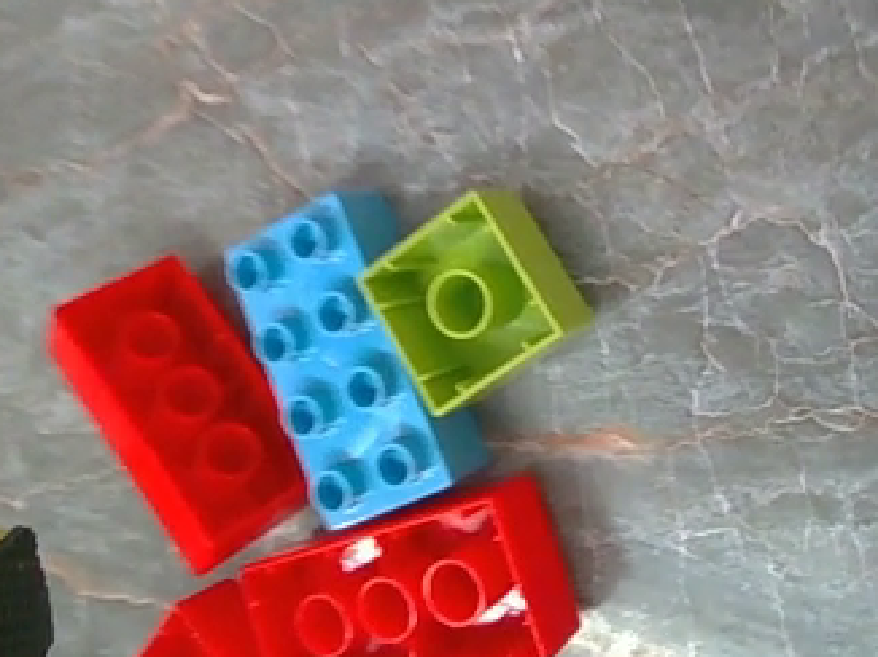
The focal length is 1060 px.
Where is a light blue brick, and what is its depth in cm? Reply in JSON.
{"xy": [348, 362], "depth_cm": 21.4}
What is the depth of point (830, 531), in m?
0.192
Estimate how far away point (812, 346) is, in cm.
19.3
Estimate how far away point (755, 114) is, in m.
0.198
